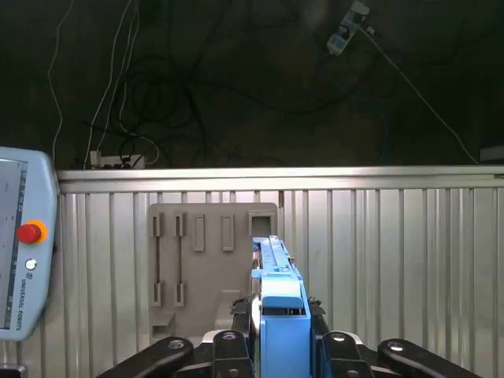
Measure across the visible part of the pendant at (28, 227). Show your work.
Physical span: about 28.6 cm
Endpoints: (28, 150), (28, 335)
Span in pixels = 335 - 150 = 185 px
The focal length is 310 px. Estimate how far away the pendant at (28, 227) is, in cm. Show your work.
Distance = focal length * physical span / span in pixels = 310 * 28.6 / 185 = 47.9 cm
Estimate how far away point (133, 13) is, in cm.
134.1
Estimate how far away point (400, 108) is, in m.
1.357
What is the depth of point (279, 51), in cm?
133.4
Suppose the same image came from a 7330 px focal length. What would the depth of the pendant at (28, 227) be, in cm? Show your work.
Distance = focal length * physical span / span in pixels = 7330 * 28.6 / 185 = 1133.2 cm
